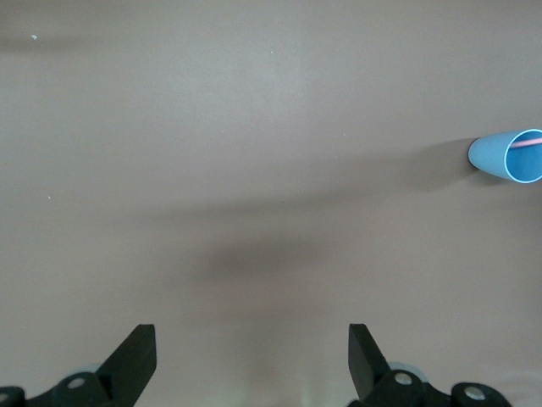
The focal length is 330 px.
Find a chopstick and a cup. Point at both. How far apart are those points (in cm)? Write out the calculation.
Chopstick: pixel (527, 142), depth ≈ 50.9 cm
Cup: pixel (495, 155), depth ≈ 50.1 cm
Offset in the image plane ≈ 5.9 cm
Depth offset = 50.9 - 50.1 = 0.8 cm
Distance = √(offset in the image plane² + depth offset²) = √(5.9² + 0.8²) = 6.0 cm
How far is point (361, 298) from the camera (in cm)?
62.5
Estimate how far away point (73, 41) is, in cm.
48.6
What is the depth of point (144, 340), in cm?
13.8
